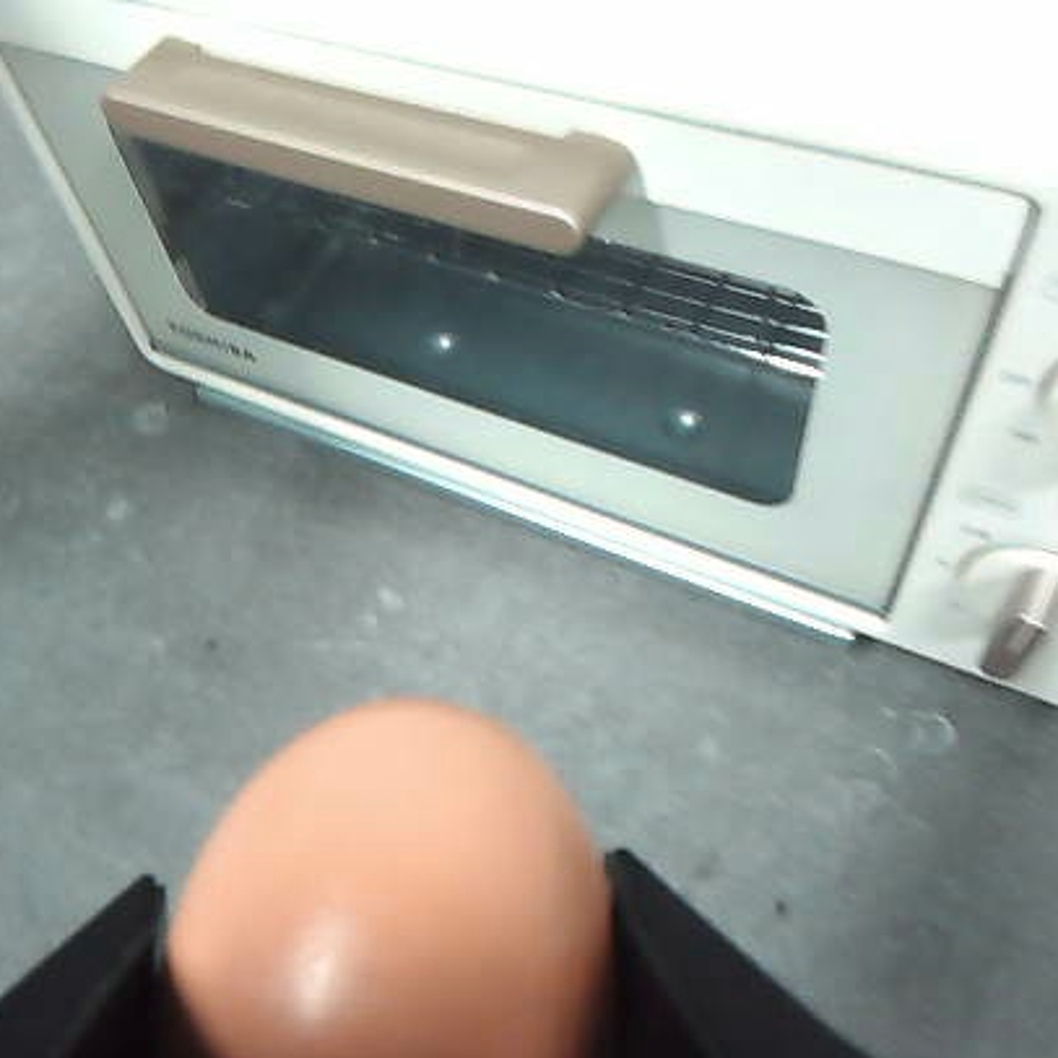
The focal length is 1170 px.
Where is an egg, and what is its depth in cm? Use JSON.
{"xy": [388, 1015], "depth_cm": 8.8}
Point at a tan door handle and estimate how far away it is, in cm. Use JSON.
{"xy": [492, 180], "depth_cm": 25.6}
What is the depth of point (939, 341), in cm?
25.8
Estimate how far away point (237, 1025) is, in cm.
9.1
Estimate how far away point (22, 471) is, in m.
0.496
